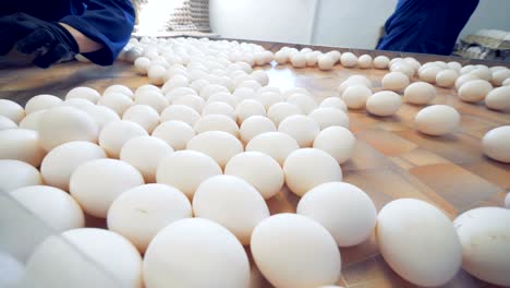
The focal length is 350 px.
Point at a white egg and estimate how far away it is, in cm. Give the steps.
Position in the image: (147, 212)
Edge pixels: (108, 227), (186, 198)
Apparent size = sqrt((186 - 108)**2 + (227 - 198)**2) = 83 px
True size ~ 5.5 cm
Distance from the camera = focal length * true size / apparent size = 350 * 5.5 / 83 = 23.2 cm
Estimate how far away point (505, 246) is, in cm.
22.4
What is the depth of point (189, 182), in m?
0.264
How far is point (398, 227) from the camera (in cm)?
23.2
